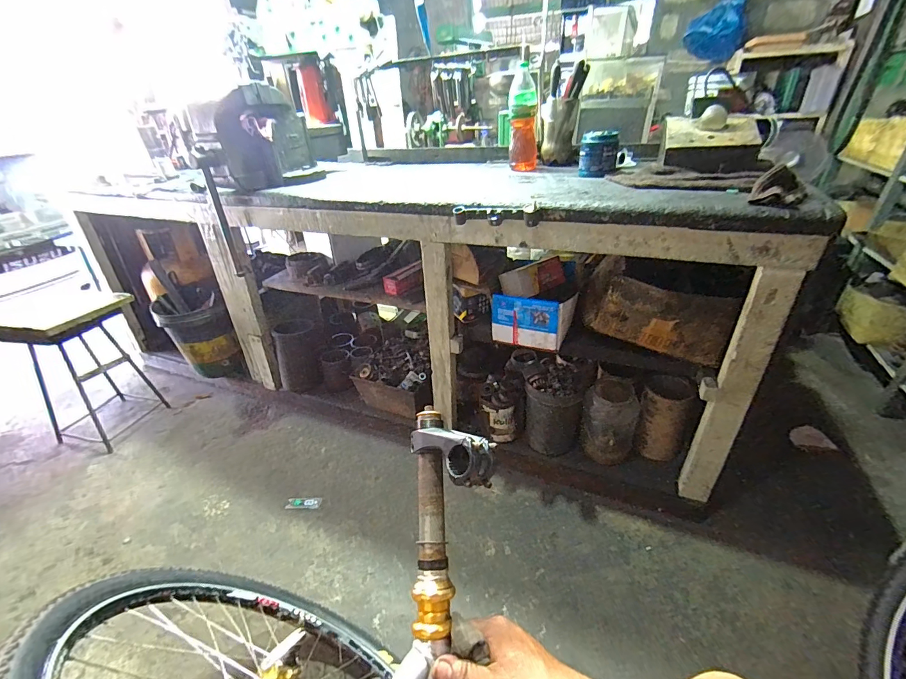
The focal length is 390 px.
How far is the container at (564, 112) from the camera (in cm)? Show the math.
Edge pixels: (580, 59), (559, 165)
True size ≈ 32.3 cm
Size in the image = √((580 - 559)² + (165 - 59)²) = 108 px
Distance = focal length · true size / size in the image = 390 · 32.3 / 108 = 116.6 cm
